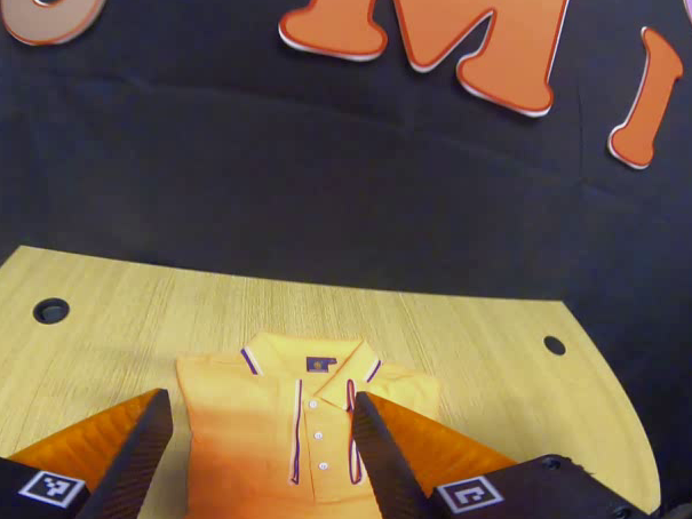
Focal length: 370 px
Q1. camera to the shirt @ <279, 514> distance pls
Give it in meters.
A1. 0.271

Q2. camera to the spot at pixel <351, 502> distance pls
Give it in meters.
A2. 0.303

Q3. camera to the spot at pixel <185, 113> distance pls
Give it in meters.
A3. 0.395

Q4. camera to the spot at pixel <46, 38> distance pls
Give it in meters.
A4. 0.271

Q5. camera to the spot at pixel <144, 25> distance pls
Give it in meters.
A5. 0.305

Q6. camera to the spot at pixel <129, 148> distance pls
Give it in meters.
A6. 0.409

